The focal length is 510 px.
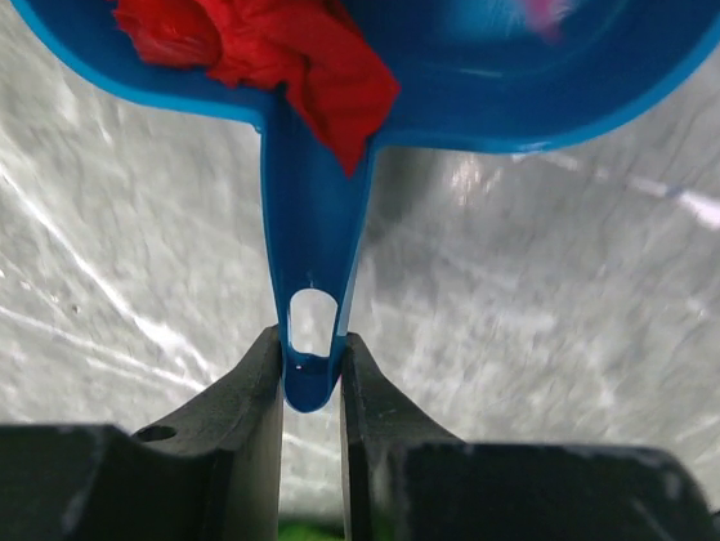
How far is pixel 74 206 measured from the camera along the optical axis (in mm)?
152

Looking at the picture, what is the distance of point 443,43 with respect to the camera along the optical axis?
0.344 feet

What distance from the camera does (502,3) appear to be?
100 mm

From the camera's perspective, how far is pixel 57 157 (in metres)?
0.140

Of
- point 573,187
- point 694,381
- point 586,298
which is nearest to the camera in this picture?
point 573,187

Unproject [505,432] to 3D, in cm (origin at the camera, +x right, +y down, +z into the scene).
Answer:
(6.1, 6.8, 21.1)

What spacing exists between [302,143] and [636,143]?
78 millimetres

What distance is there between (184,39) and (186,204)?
0.202 feet

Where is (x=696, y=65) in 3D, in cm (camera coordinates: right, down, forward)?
(5.5, -3.3, 8.4)

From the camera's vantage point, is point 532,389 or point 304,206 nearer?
point 304,206

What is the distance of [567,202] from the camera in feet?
0.436

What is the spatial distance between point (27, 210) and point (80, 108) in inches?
1.89

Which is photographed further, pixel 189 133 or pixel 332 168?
pixel 189 133

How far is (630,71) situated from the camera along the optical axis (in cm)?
9.2

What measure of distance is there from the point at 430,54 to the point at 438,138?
2.3 centimetres

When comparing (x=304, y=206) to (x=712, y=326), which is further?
(x=712, y=326)

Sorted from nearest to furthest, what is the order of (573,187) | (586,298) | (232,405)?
1. (232,405)
2. (573,187)
3. (586,298)

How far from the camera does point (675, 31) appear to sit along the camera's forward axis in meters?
0.087

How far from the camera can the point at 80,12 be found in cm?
9.0

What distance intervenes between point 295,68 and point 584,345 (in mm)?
131

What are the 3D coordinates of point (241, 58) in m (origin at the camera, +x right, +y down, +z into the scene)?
(-0.022, -0.039, 0.093)

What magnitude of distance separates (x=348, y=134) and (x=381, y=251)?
0.058 m

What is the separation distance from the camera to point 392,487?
0.033 metres
